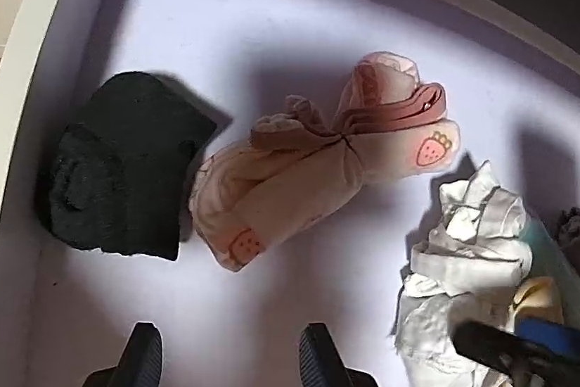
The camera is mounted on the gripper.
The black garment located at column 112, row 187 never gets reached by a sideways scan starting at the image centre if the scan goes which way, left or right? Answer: right
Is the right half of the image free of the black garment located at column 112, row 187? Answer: yes
